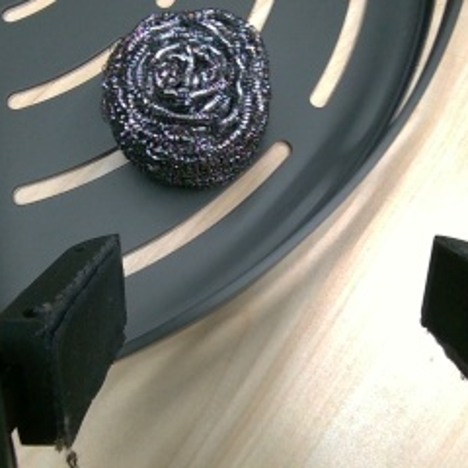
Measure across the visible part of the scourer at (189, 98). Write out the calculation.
True size ≈ 5.5 cm
Edges: (102, 98), (270, 98)
Size in pixels = 270 − 102 = 168 px
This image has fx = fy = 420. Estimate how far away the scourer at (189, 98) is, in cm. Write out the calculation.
Distance = focal length × true size ÷ size in pixels = 420 × 5.5 ÷ 168 = 13.8 cm
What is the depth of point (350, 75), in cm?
18.2
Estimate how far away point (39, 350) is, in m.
0.06
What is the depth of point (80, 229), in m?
0.16
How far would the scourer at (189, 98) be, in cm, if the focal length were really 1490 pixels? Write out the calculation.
Distance = focal length × true size ÷ size in pixels = 1490 × 5.5 ÷ 168 = 48.8 cm
